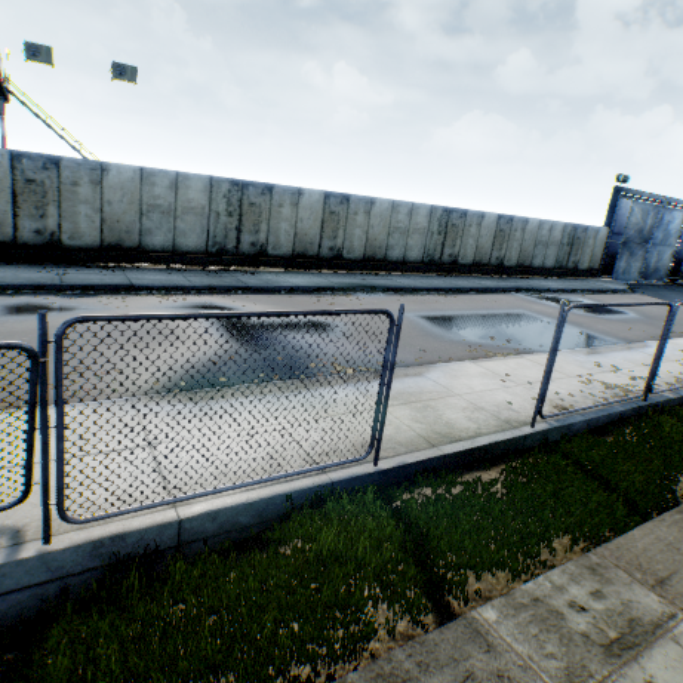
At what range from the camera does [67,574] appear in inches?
177

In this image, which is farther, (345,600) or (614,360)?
(614,360)

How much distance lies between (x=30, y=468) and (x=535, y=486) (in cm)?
589

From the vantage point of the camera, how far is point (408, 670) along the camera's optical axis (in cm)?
383

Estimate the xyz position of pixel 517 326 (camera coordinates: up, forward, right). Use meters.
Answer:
(0.58, 16.38, 6.01)

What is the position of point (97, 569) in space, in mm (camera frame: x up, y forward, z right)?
(-2171, 4656, -2354)

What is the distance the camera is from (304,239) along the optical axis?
19.8 metres

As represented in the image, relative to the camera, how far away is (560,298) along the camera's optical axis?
23.5m

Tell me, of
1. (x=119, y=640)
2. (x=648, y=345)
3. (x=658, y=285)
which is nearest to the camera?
(x=119, y=640)

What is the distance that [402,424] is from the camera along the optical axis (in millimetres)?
7730

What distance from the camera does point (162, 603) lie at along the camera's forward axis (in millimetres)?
4223

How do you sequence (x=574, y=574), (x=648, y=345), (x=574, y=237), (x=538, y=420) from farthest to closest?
(x=574, y=237) > (x=648, y=345) > (x=538, y=420) > (x=574, y=574)

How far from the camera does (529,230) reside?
27350 mm

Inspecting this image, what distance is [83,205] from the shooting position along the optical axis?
49.3 feet

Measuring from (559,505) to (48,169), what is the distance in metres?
16.1

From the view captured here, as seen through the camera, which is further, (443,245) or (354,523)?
(443,245)

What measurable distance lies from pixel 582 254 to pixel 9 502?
33.2 m

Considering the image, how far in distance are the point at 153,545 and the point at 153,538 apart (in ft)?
0.30

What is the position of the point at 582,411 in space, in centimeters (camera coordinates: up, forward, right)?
(-129, 935, 462)

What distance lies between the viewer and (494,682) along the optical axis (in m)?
3.85

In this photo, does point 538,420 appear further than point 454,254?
No

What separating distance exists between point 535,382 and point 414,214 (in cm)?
1389

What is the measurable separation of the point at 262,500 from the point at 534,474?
3.90m
